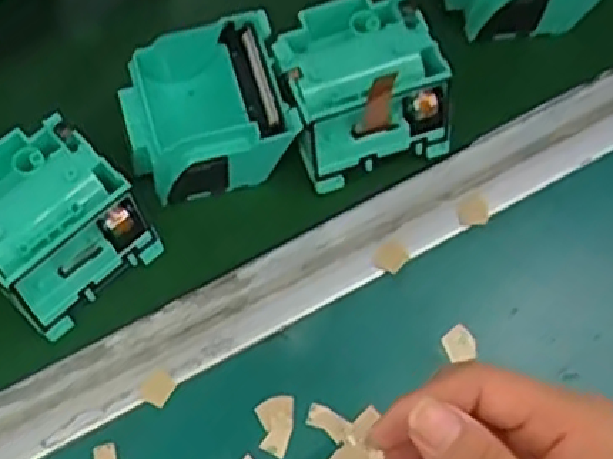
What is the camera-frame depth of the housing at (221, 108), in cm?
42.3
